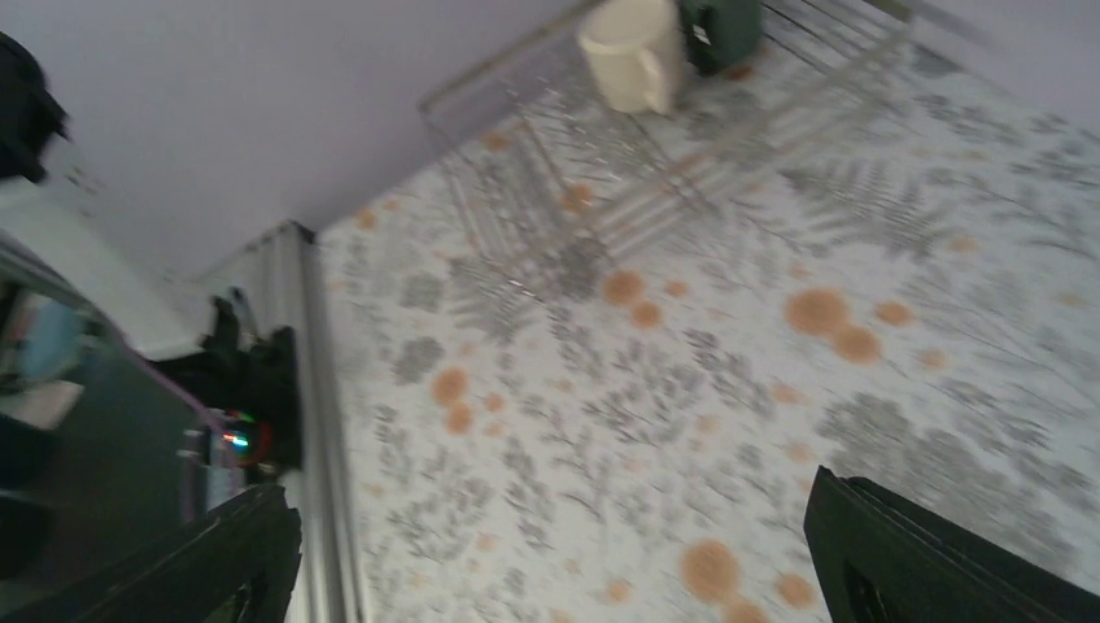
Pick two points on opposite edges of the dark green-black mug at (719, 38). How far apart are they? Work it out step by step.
Actual size ≈ 8.6 cm
Edge pixels: (685, 38), (762, 38)
Size in the image = 762 − 685 = 77 px
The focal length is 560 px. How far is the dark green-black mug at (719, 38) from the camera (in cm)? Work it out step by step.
Depth = focal length × actual size / size in the image = 560 × 8.6 / 77 = 62.5 cm
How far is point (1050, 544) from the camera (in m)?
0.326
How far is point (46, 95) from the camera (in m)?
0.366
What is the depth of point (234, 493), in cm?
57.9
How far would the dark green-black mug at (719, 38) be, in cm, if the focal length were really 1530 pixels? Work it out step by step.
Depth = focal length × actual size / size in the image = 1530 × 8.6 / 77 = 170.9 cm
